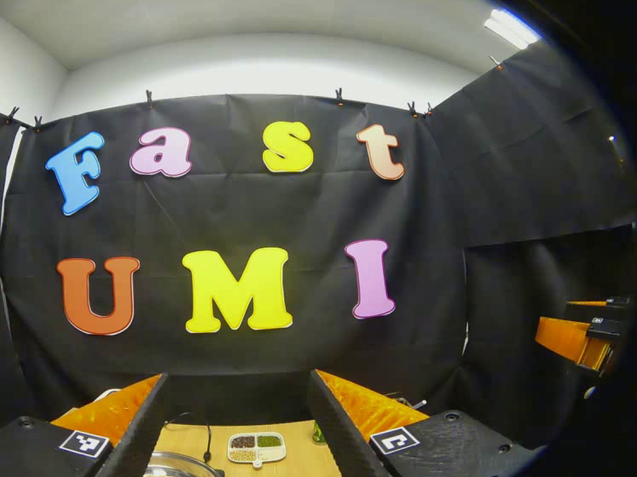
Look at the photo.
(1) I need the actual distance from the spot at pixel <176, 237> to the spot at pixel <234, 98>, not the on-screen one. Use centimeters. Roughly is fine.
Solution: 65 cm
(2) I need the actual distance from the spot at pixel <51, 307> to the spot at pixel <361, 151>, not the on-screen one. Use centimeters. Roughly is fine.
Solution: 129 cm
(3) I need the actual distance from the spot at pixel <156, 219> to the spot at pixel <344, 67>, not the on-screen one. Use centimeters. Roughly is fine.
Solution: 119 cm
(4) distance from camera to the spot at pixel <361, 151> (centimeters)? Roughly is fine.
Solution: 99 cm
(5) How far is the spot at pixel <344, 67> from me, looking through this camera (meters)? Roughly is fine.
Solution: 1.12 m
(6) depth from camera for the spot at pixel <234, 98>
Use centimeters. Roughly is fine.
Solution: 90 cm
